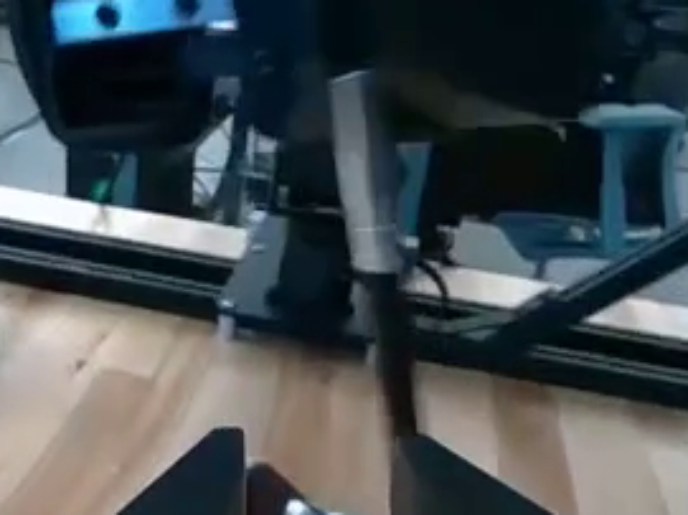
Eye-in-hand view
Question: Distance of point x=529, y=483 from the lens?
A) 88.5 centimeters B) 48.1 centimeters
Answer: B

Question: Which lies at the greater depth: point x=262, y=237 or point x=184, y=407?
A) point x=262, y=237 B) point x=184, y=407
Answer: A

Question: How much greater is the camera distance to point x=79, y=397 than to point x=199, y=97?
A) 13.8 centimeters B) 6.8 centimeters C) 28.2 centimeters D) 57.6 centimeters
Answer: C

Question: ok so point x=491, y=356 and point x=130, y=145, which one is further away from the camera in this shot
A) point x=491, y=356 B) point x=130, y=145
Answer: A

